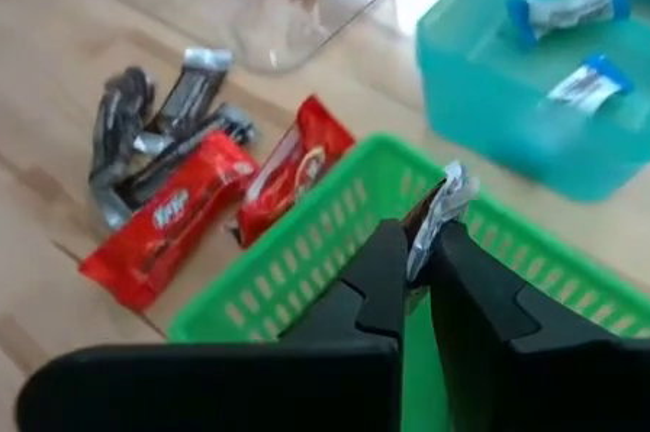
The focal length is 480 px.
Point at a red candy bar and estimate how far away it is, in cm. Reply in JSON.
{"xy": [134, 264], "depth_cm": 21.4}
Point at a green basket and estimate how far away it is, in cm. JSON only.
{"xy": [269, 286], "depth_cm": 18.3}
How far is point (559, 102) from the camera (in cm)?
19.9
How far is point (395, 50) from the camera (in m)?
0.32
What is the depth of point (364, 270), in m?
0.08
